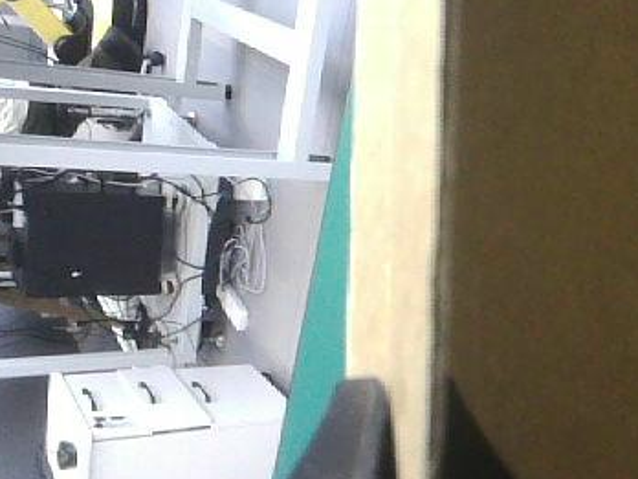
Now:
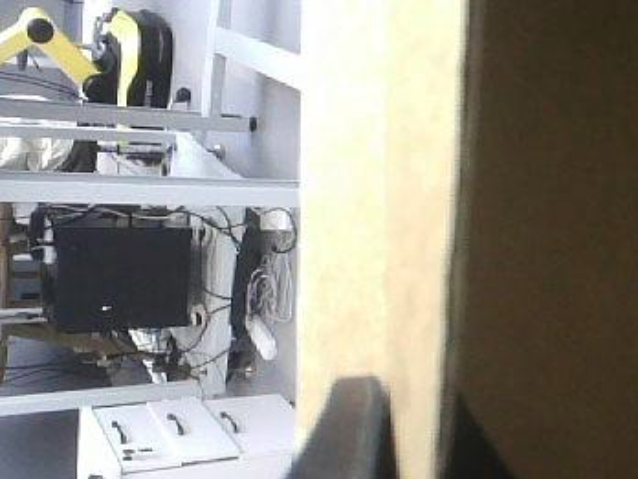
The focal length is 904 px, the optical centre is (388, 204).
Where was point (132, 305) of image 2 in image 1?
[103, 272]
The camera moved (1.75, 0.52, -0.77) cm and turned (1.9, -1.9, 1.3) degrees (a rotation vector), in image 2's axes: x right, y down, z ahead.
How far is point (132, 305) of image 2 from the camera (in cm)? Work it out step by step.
Match in image 1: (103, 272)
Lens distortion: small
With the camera's turn undone = (103, 272) rotated by (-1.9, 1.9, -1.3) degrees = (137, 307)
Parallax in x = 137 - 132 = 5 px, too small to triangulate
Estimated depth ≈ 275.3 cm
